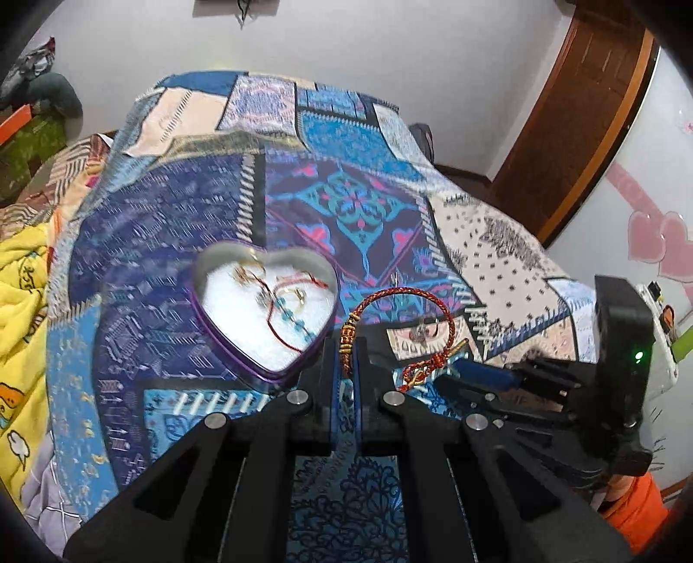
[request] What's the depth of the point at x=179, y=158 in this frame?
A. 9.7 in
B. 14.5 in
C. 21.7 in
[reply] A
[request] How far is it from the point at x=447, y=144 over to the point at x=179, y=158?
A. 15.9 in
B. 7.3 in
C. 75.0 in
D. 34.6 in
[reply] C
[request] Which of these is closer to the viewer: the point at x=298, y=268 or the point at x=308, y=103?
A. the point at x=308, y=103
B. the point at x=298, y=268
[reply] B
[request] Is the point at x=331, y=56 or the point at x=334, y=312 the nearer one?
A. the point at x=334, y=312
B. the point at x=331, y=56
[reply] A
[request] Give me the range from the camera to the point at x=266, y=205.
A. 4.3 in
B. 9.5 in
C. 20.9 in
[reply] B
